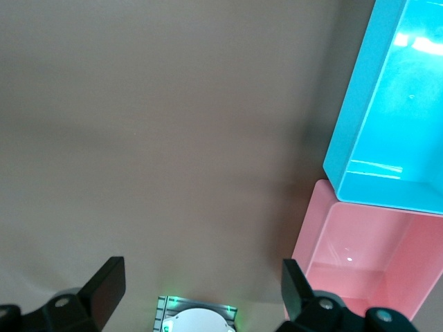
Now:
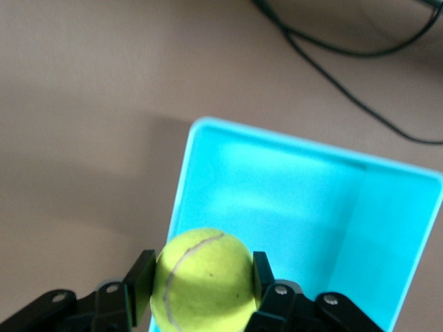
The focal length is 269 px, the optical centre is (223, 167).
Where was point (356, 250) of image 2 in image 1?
out of view
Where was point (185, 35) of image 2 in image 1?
out of view
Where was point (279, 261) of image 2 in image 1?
[425, 99]
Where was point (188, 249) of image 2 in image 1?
out of view
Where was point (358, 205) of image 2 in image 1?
out of view
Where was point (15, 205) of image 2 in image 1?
[237, 55]
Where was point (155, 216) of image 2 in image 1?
[334, 61]
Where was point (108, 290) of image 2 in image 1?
on the gripper
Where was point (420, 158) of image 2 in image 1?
out of view
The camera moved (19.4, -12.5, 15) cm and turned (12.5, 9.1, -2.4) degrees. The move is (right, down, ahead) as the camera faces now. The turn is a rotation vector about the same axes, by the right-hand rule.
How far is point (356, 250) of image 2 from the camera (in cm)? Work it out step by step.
In image 1: out of view, so can't triangulate
Depth by eye ≈ 34.5 cm
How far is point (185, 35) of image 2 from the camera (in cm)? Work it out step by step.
In image 1: out of view, so can't triangulate
Depth by eye ≈ 28.9 cm
